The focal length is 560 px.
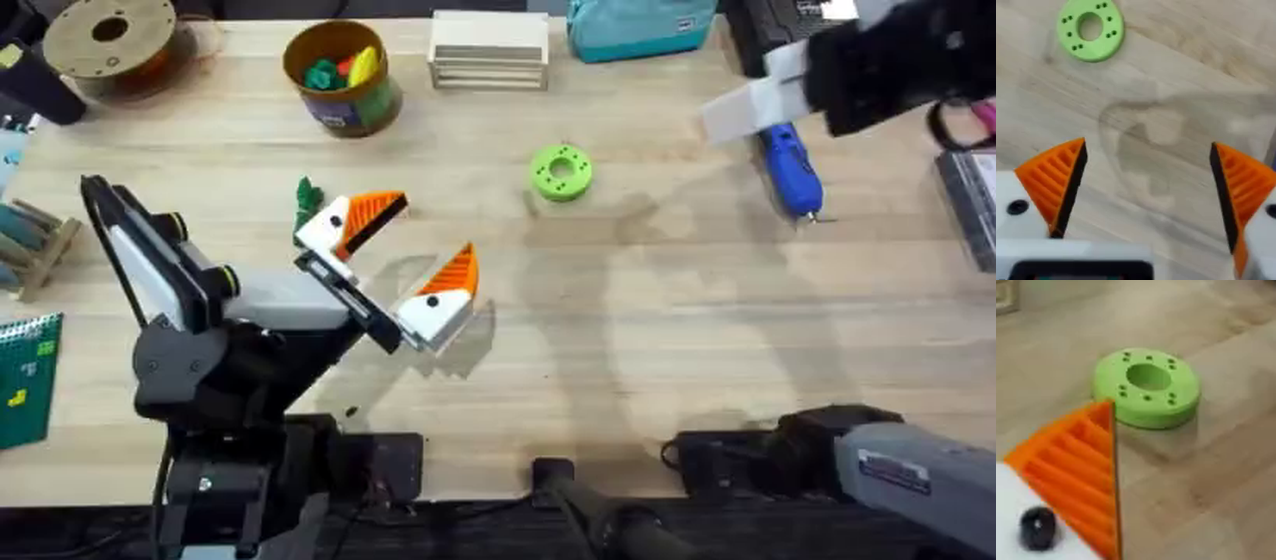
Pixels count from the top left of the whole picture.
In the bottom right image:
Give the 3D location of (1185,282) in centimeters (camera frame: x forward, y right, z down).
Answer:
(65.5, 5.7, -16.1)

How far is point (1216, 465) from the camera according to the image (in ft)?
1.390

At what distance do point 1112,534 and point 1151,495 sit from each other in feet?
0.736

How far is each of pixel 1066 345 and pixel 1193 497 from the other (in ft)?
0.653

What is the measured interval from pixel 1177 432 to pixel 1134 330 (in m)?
0.152

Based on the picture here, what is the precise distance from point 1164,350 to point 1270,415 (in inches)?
4.65

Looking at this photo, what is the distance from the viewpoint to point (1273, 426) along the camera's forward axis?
47.3 cm

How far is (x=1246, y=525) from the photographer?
383mm

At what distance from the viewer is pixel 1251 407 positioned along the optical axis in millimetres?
487

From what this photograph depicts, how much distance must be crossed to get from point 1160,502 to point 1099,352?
0.593 ft

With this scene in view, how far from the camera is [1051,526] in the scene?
15.2 cm

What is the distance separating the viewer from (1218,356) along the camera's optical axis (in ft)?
1.780

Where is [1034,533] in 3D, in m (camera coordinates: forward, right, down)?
(0.149, -0.027, 0.030)

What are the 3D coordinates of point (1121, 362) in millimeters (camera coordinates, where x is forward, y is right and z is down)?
(470, -12, -48)

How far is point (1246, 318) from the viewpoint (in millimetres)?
611

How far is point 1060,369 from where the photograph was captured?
1.585 ft

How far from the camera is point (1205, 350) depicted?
546mm
